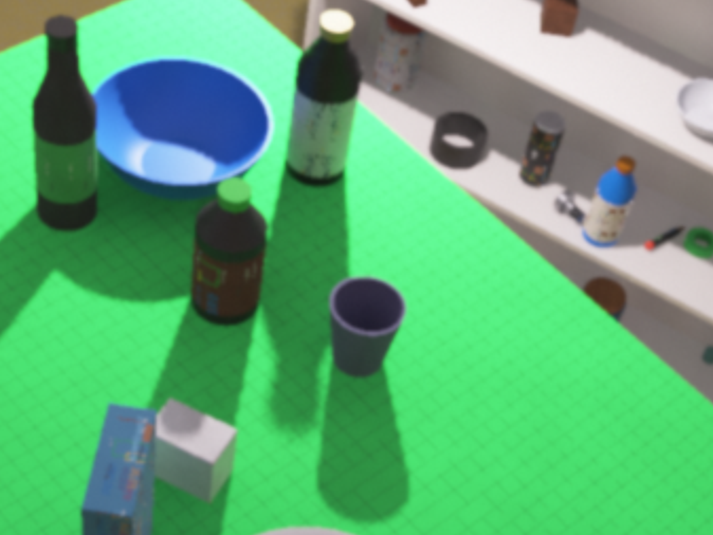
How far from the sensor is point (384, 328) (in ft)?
4.641

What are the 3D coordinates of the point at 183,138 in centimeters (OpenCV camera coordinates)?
(-18.2, -13.5, 158.7)

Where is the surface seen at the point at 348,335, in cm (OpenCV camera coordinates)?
(-0.8, 6.1, 135.4)

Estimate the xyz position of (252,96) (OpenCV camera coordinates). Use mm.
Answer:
(-107, -176, 1562)

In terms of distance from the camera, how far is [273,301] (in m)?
1.458

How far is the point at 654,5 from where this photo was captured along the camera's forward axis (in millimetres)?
2387

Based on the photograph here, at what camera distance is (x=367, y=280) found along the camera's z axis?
4.565 ft

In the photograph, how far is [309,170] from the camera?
1.553 m

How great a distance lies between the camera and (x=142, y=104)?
158.0cm

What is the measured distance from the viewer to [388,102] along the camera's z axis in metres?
2.669

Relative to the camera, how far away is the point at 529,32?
2399 millimetres

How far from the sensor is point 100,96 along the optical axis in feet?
5.032
